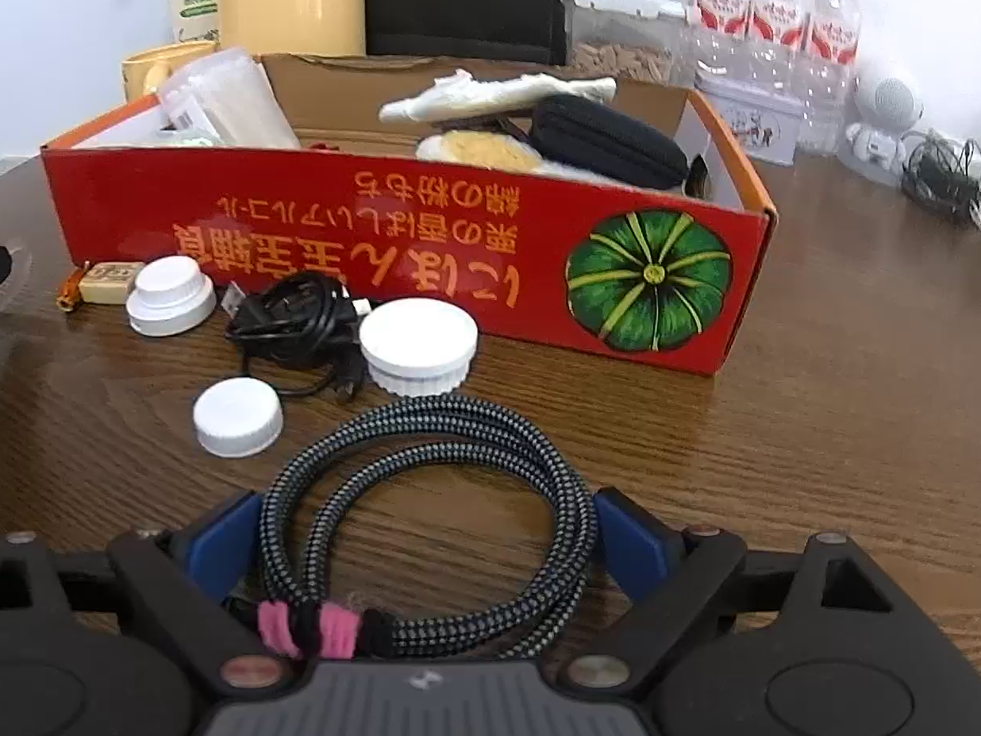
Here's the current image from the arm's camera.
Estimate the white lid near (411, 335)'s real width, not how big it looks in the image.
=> 4.1cm.
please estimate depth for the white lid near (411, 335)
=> 20.8cm.
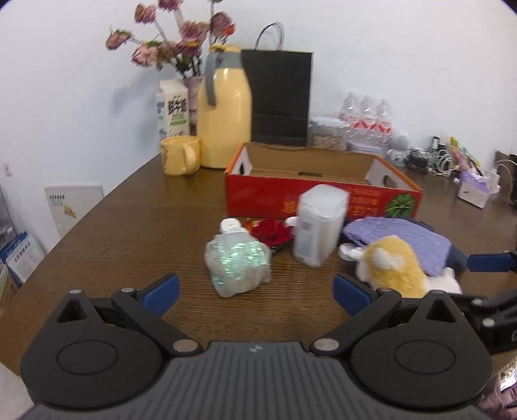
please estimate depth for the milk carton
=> 57.2cm.
